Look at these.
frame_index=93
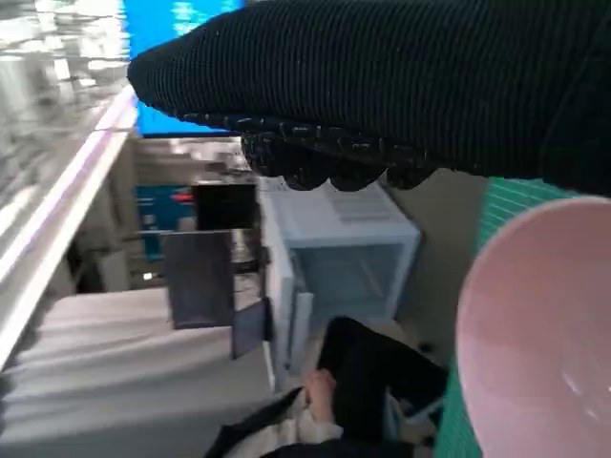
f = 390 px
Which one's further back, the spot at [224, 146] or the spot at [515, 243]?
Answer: The farther one is the spot at [224, 146].
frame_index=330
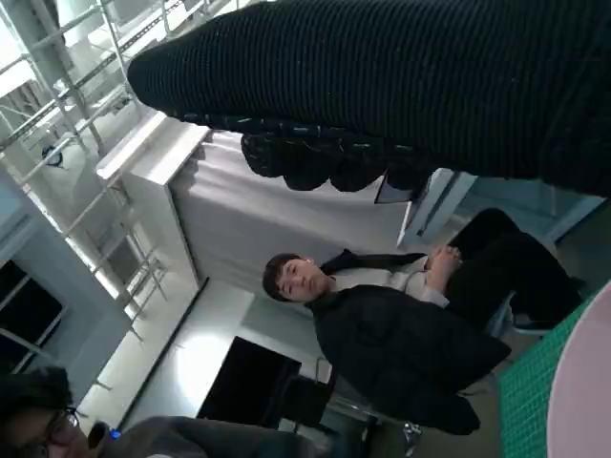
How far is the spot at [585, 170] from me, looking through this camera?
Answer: The camera is 0.06 meters from the spot at [585, 170].
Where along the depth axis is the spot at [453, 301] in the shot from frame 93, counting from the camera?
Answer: I'd estimate 1.63 meters.
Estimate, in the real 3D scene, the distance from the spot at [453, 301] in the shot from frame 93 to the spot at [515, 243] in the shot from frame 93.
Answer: Around 1.53 meters.
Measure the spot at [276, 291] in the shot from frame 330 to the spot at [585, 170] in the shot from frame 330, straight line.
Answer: Around 1.30 meters, point to point.
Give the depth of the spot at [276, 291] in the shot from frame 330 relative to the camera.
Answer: 1.33 meters, roughly.
